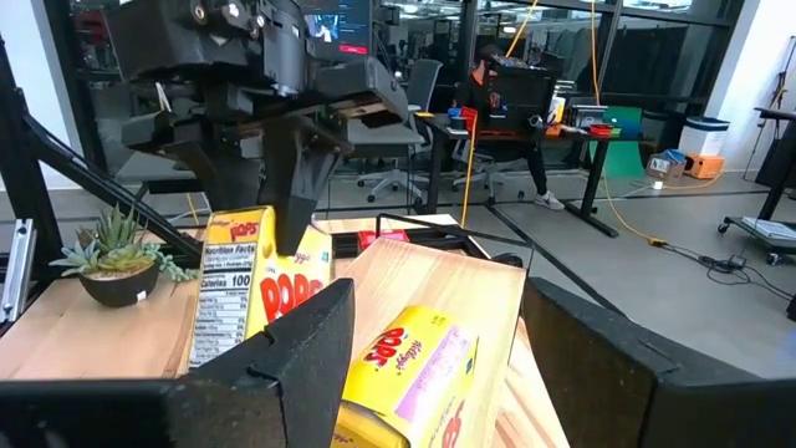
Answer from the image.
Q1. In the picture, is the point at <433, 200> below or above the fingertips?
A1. Above.

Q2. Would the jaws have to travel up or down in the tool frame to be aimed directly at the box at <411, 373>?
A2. Down.

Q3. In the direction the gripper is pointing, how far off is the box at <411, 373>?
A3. 2.6 cm.

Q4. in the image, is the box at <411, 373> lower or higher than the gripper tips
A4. Lower.

